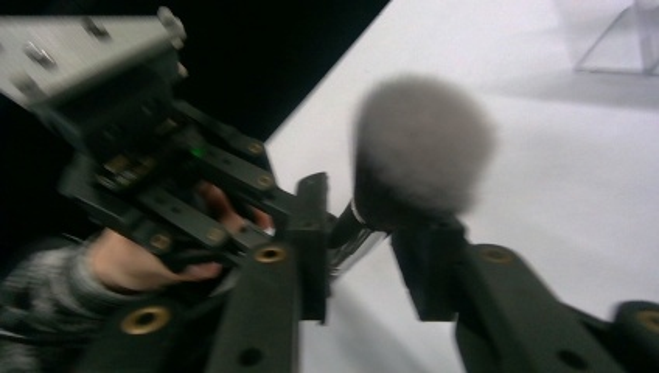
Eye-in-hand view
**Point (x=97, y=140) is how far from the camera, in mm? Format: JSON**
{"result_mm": 146}

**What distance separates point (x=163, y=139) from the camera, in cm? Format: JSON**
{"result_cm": 17.0}

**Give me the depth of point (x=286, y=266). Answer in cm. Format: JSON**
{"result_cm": 6.8}

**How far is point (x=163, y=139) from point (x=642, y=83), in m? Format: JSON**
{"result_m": 0.266}

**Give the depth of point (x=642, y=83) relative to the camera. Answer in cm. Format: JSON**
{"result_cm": 19.2}

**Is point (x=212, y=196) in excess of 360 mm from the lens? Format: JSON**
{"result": false}

